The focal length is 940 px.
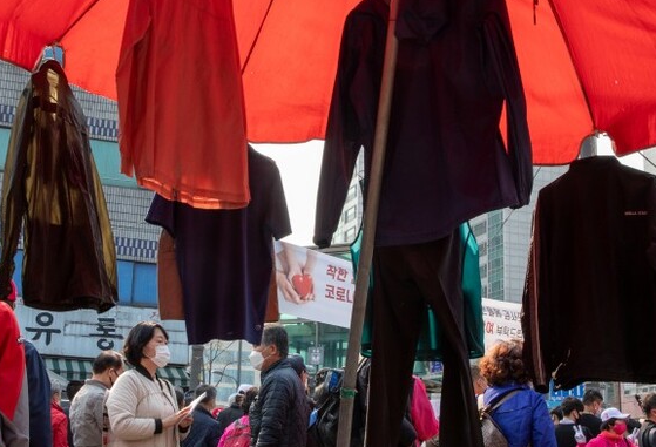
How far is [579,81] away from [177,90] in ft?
7.43

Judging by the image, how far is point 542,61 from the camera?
16.6 feet

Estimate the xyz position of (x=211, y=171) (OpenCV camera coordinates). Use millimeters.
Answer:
(-500, -222, 4008)

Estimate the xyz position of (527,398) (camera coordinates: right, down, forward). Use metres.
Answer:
(1.38, 1.21, 6.58)

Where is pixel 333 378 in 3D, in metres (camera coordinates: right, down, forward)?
(0.04, 1.18, 7.16)

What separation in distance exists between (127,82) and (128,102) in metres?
0.08

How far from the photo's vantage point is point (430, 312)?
4332mm

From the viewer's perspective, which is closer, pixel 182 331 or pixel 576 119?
pixel 576 119

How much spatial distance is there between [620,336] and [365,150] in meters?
1.78

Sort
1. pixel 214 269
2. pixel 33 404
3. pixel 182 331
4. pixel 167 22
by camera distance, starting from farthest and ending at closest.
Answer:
pixel 182 331, pixel 33 404, pixel 214 269, pixel 167 22

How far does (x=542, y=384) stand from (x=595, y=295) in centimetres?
54

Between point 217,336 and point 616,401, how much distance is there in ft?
106

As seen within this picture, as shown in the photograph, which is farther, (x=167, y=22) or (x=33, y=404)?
(x=33, y=404)

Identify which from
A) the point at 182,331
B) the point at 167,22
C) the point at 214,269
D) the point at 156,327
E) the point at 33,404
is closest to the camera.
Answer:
the point at 167,22

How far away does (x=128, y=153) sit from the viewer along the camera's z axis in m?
3.90

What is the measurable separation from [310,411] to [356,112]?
401 cm

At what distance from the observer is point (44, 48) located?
14.8 feet

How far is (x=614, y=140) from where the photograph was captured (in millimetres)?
5143

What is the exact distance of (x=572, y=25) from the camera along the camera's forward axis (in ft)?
16.0

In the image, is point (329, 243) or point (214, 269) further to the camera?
point (214, 269)

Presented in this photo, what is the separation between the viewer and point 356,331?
370 cm

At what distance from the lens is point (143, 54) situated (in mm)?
3984

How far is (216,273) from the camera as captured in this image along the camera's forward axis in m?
4.87
